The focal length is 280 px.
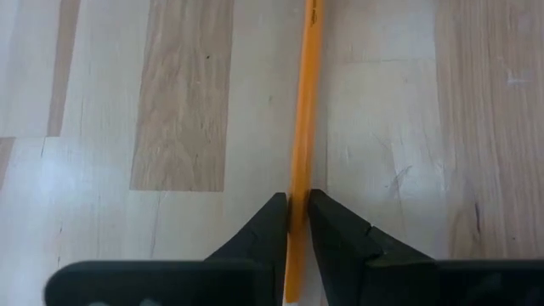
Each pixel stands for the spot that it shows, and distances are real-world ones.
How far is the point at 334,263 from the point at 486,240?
51 millimetres

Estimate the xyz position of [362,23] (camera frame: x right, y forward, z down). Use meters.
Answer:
(0.032, 0.099, -0.047)

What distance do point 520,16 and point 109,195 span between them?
16.5cm

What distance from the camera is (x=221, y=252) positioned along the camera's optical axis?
62mm

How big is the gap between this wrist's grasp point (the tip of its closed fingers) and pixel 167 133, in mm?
59

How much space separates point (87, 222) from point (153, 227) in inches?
1.17

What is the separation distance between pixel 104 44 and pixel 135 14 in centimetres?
1.9

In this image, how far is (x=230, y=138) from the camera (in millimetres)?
105

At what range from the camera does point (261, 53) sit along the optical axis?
0.107 m

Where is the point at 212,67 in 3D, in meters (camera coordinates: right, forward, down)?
(-0.024, 0.111, -0.035)

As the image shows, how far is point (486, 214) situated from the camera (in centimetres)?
8.8

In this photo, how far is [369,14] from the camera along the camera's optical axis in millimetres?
99

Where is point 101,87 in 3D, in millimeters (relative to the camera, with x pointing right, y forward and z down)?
(-74, 119, -29)

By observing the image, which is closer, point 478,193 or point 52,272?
point 478,193

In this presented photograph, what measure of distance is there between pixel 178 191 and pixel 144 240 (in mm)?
23

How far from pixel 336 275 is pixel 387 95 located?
62 mm

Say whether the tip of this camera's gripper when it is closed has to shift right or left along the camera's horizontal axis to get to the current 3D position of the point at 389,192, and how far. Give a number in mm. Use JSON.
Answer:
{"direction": "right", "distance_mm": 28}

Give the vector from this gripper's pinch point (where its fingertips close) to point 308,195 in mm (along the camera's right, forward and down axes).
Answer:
(2, -13, -5)

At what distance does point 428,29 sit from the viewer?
97mm

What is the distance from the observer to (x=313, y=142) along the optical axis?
9.8 cm

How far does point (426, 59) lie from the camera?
3.77 inches

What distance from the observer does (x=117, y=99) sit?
0.117 m

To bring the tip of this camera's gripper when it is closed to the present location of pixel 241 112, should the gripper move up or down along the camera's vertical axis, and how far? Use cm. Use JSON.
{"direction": "up", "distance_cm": 3.5}

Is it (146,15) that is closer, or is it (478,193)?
(478,193)
